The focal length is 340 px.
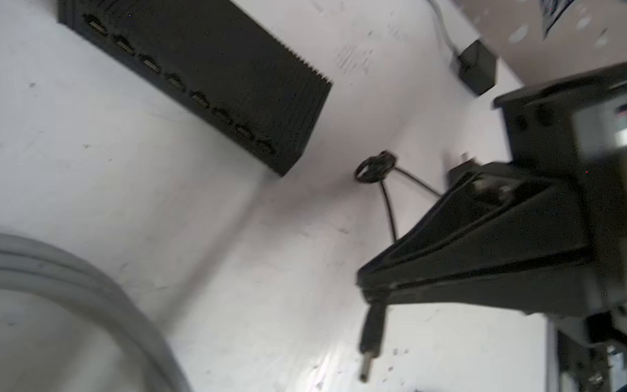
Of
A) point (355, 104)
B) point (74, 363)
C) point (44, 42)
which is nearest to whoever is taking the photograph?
point (74, 363)

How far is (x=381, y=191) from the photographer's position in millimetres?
266

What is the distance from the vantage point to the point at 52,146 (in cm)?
16.1

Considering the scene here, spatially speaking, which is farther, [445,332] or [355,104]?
[355,104]

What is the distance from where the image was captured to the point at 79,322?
14.1 cm

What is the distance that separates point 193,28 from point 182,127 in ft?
0.166

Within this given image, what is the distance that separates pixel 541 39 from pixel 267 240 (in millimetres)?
524

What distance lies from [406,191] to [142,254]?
0.198 m

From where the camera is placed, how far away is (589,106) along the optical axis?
4.19 inches

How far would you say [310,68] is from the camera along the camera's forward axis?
0.760 feet

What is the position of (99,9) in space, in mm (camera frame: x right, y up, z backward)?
(-103, 83, -171)

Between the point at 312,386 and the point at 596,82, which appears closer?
the point at 596,82

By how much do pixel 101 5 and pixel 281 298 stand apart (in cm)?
16.4

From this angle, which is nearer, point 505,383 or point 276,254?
point 276,254

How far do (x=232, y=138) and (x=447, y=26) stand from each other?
341 millimetres

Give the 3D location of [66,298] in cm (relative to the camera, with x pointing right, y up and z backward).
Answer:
(-9.8, -3.8, -13.6)

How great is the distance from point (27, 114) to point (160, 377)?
12.8 cm

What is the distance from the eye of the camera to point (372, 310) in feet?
0.405

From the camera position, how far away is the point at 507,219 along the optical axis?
0.118 metres

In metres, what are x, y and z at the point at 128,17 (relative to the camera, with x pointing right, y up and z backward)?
(-0.092, 0.083, -0.176)

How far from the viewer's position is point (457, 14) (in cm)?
45.2

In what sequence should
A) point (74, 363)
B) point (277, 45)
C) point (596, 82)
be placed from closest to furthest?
point (596, 82) → point (74, 363) → point (277, 45)

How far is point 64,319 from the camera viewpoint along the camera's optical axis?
0.139m
